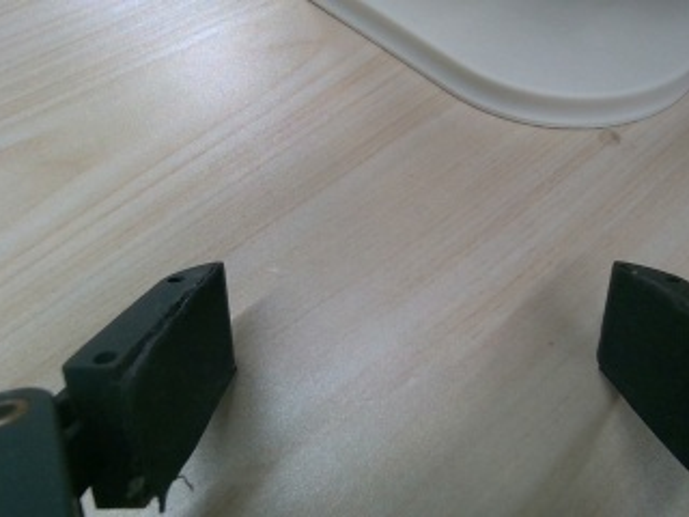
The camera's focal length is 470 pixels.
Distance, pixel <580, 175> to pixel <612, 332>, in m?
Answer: Roughly 0.059 meters.
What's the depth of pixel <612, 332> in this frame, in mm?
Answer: I'd say 87 millimeters.
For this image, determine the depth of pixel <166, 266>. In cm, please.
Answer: The camera is 12.2 centimeters from pixel <166, 266>.
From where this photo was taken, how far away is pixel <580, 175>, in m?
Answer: The camera is 0.130 meters from pixel <580, 175>.
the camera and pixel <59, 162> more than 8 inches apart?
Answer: no
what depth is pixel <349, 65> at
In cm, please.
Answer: The camera is 15.5 centimeters from pixel <349, 65>.
